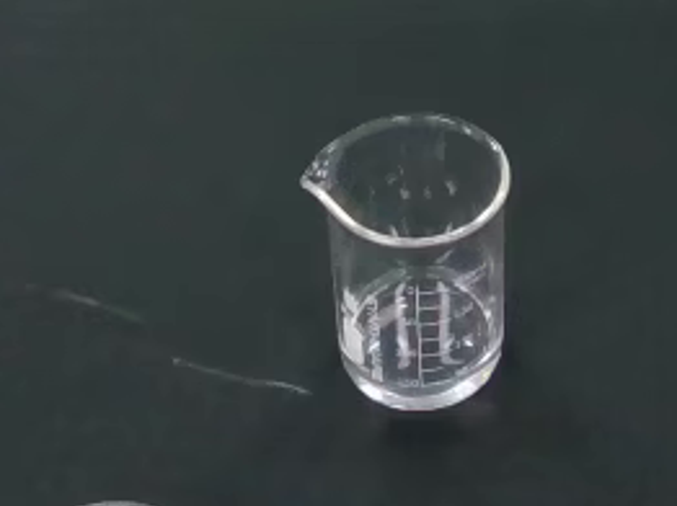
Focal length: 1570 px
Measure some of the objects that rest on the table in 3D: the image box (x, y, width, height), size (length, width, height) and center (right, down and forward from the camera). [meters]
- clear glass beaker: [302, 114, 210, 296], [0.069, 0.067, 0.097], [0.030, 0.006, 0.600] m

